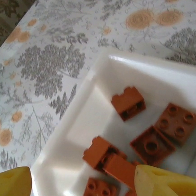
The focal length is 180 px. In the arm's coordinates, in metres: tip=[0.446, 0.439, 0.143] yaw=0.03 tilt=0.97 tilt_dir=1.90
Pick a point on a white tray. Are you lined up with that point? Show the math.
White tray: at (71, 130)
Where the gripper would land, going straight down: (119, 183)
Gap right in the picture ≈ -0.033 m
Gap up in the picture ≈ 0.045 m
Picture right, in the arm's axes = (cos(yaw), sin(yaw)) = (cos(0.03), sin(0.03)) = (1.000, 0.030)
Picture up, in the arm's axes = (-sin(yaw), cos(yaw)) = (-0.030, 1.000)
Move = gap right × picture right + gap up × picture up = -0.033 × (1.000, 0.030) + 0.045 × (-0.030, 1.000) = (-0.034, 0.044) m
New position = tip + move = (0.446, 0.439) + (-0.034, 0.044) = (0.412, 0.483) m
Distance to move = √((-0.034)² + 0.044²) = 0.056 m
Lined up (within 0.02 m)? 0.056 ≥ 0.02, so no
